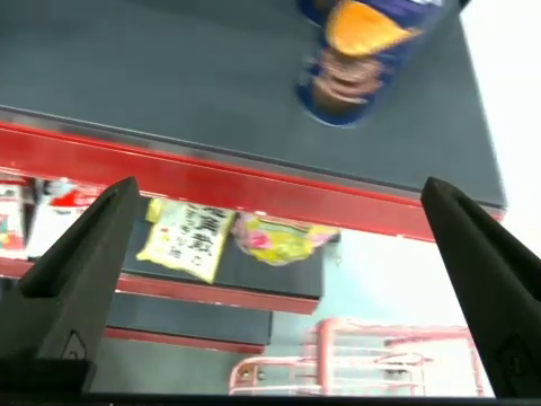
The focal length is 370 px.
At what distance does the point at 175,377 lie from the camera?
1008mm

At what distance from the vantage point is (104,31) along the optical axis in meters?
0.288

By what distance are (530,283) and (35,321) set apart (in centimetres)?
10.7

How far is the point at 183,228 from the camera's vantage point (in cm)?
63.5

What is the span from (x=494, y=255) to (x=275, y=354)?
3.413ft

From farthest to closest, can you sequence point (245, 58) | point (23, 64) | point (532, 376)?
point (245, 58) > point (23, 64) > point (532, 376)

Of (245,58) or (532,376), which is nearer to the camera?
(532,376)

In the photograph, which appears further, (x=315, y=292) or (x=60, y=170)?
(x=315, y=292)

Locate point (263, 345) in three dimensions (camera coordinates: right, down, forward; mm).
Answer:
(-22, 382, 985)

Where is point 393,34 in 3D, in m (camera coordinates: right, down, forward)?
(0.075, -0.103, 0.231)

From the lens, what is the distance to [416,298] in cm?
133.8

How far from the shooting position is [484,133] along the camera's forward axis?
0.351 m

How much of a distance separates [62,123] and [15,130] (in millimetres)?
32

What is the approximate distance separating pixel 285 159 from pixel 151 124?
100 millimetres

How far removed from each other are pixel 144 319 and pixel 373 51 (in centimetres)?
90.6

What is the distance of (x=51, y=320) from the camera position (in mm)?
69

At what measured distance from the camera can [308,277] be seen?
2.231 feet

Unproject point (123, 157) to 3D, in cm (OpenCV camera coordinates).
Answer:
(-10.5, -3.2, 25.6)

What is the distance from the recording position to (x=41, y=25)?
273 mm

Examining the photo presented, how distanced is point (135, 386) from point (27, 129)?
95.1cm

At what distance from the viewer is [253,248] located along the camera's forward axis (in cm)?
64.6

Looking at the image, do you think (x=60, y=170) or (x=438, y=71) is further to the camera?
(x=438, y=71)

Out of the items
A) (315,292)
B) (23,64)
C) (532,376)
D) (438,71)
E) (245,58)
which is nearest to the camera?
(532,376)
